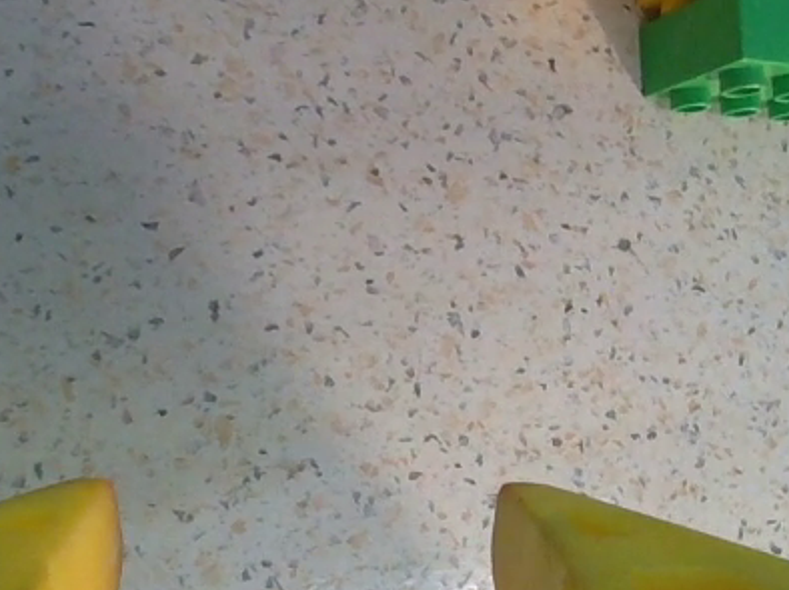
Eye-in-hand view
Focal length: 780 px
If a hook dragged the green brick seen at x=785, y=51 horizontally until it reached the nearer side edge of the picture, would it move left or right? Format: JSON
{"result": "right"}
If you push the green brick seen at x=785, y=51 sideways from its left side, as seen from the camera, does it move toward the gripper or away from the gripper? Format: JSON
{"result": "away from the gripper"}
